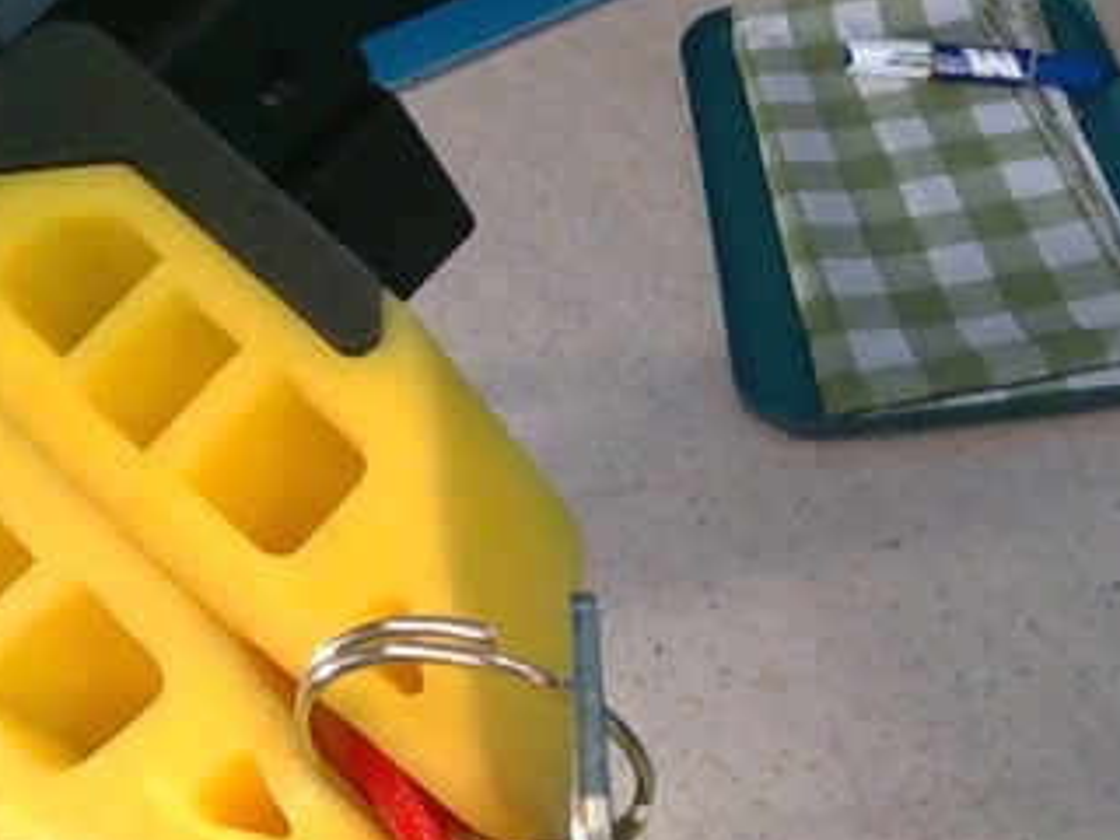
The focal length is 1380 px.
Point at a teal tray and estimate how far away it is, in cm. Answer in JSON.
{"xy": [768, 337], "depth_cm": 61.0}
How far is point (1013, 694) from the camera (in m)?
0.503
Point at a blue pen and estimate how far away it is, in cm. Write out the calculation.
Pixel: (876, 57)
Edges: (844, 55), (1113, 72)
Apparent size = √((1113 − 844)² + (72 − 55)²) = 270 px
Physical size ≈ 13.6 cm
Distance = focal length × physical size ÷ apparent size = 1380 × 13.6 ÷ 270 = 69.5 cm
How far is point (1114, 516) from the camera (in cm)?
54.7
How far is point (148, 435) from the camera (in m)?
0.101
